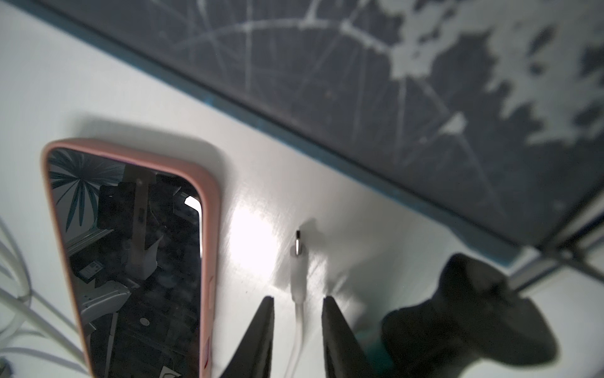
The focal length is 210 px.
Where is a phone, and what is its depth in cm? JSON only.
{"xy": [135, 203], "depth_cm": 8.9}
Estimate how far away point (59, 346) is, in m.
0.137
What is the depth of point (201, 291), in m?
0.099
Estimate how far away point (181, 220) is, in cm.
8.8
